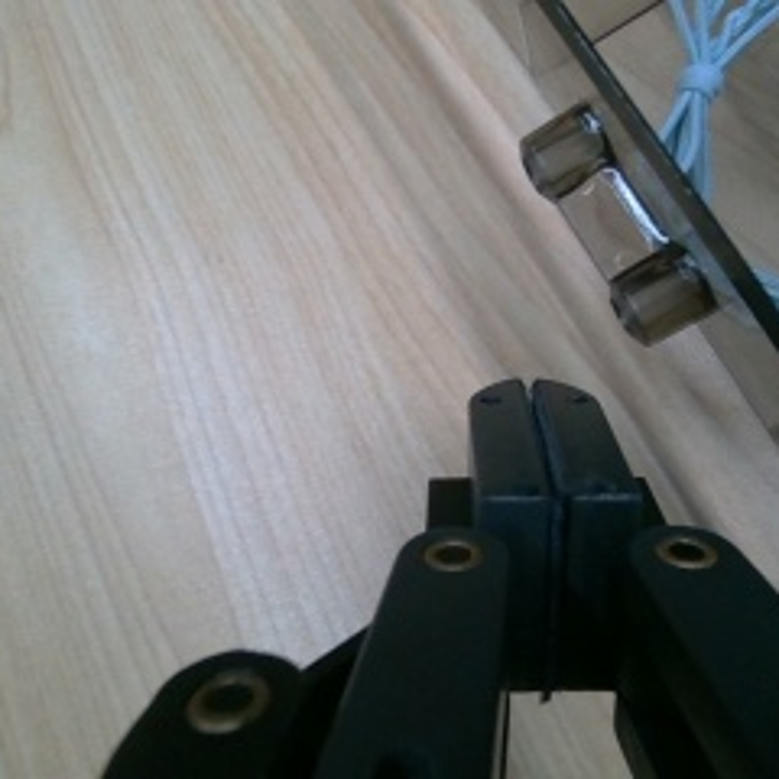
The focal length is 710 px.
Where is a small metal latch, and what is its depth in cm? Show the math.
Position in the image: (660, 287)
Edge pixels: (546, 124), (680, 327)
Span in pixels = sqrt((680 - 546)^2 + (327 - 124)^2) = 243 px
True span ≈ 3.4 cm
Distance = focal length * true span / span in pixels = 710 * 3.4 / 243 = 9.9 cm
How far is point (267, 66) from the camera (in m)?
0.152
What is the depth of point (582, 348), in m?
0.132
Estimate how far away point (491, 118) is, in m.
0.146
